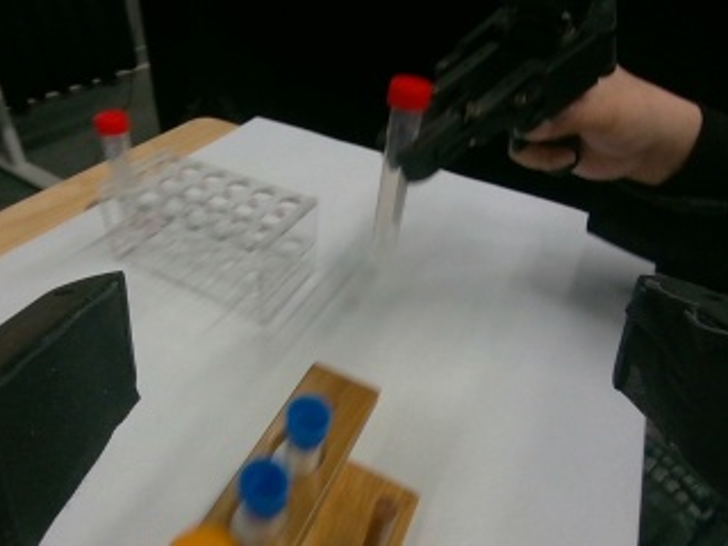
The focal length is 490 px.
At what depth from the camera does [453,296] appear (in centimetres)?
42.2

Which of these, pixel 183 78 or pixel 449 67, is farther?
pixel 183 78

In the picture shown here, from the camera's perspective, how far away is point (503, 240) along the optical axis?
1.621 ft

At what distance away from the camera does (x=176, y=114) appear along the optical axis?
1.546 meters

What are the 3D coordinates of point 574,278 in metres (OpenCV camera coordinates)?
(0.188, 0.005, 0.458)

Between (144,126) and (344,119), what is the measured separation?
1.090 meters

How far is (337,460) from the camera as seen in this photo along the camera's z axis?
20.2 cm

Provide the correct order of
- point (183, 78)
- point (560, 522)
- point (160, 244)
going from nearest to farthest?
point (560, 522) < point (160, 244) < point (183, 78)

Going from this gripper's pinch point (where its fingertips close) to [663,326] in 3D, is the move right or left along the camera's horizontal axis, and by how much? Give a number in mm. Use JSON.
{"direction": "right", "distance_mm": 45}

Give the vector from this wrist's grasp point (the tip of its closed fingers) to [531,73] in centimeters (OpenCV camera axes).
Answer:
(8.5, -11.0, 15.0)

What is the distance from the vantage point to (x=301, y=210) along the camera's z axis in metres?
0.368

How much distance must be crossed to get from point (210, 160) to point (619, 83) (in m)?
0.420

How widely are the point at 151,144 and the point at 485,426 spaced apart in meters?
0.529

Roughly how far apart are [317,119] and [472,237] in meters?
1.043

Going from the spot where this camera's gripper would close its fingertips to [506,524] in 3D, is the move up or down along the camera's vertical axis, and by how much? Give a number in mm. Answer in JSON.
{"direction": "down", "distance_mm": 132}

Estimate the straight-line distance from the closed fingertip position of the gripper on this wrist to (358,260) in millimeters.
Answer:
333

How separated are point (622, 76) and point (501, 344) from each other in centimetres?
19.6

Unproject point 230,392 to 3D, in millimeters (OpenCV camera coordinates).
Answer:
(-89, 79, 321)

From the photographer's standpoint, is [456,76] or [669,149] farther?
[669,149]

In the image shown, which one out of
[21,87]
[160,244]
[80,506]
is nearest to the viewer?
[80,506]

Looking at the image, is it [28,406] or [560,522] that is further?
[560,522]

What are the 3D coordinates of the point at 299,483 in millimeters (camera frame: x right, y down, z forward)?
(-26, 82, 190)

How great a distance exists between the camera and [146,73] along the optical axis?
247.3cm

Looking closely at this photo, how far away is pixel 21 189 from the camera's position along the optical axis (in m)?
1.533

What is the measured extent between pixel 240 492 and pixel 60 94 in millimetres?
2552

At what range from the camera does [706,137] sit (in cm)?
31.9

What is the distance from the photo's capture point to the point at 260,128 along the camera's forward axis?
2.091 ft
